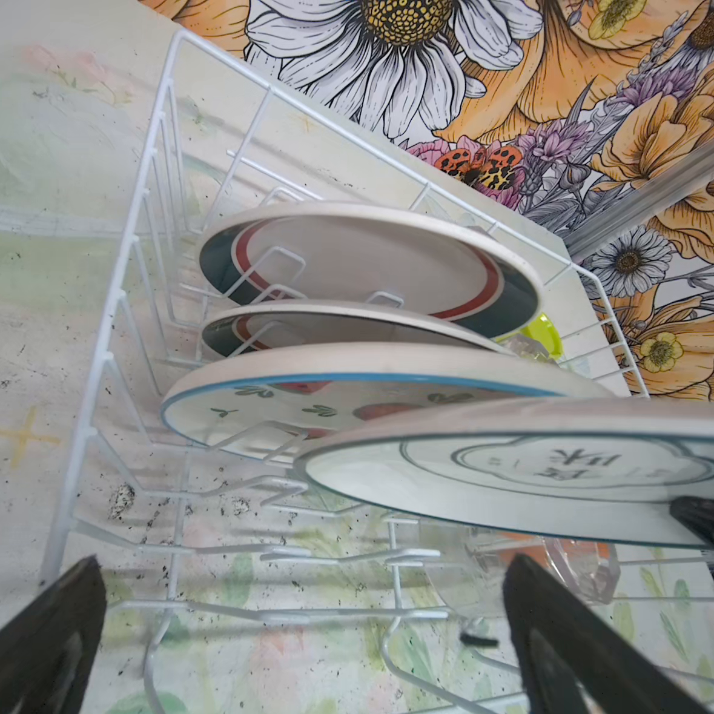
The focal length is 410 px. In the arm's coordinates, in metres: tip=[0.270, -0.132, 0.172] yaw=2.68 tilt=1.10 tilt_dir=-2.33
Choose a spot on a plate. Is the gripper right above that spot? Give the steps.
Plate: at (485, 296)
Where the gripper would land: (148, 607)
Gap right in the image: about 0.114 m
Gap up in the image: about 0.129 m
Image right, in the arm's axes = (cos(yaw), sin(yaw)) = (cos(2.68), sin(2.68)) = (-0.895, 0.445)
Image up, in the arm's axes = (-sin(yaw), cos(yaw)) = (-0.445, -0.895)
Move = gap right * image right + gap up * image up = 0.114 * (-0.895, 0.445) + 0.129 * (-0.445, -0.895) = (-0.159, -0.065) m
Target = tip + move = (0.270, -0.132) + (-0.159, -0.065) = (0.111, -0.197) m
Length of the move = sqrt((-0.159)^2 + (-0.065)^2) = 0.172 m
Lined up (within 0.02 m)? 0.172 >= 0.02, so no
